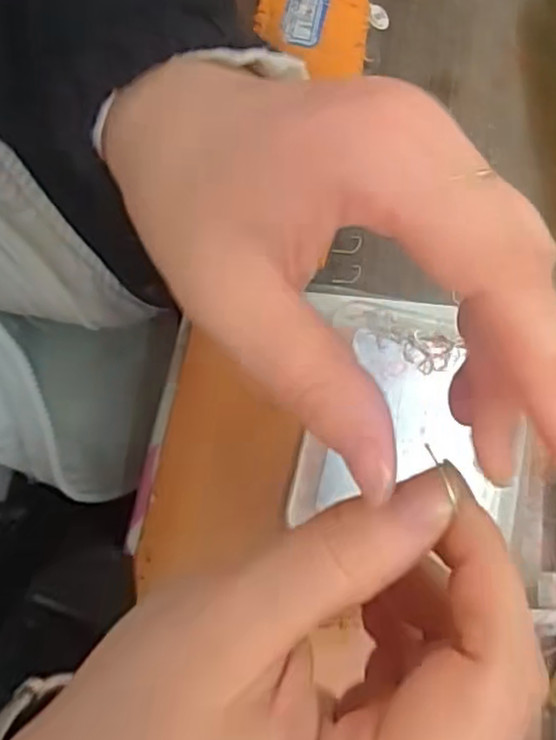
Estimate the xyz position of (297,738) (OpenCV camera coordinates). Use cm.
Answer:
(0.8, 6.7, 15.9)

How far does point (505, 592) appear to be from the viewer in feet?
0.493

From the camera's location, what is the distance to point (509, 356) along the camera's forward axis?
0.421 feet

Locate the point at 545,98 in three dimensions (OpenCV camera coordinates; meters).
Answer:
(0.162, -0.163, 0.339)

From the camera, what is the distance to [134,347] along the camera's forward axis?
404mm

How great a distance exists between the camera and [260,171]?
142mm

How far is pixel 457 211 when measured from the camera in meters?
0.121

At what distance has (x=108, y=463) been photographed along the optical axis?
38.6 centimetres

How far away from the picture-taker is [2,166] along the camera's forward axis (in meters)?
0.279

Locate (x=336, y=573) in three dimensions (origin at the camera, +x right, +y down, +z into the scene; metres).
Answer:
(0.015, 0.040, 0.160)

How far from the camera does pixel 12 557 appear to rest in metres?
0.399

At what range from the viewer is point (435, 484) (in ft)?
0.537

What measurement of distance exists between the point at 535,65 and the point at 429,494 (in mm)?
305
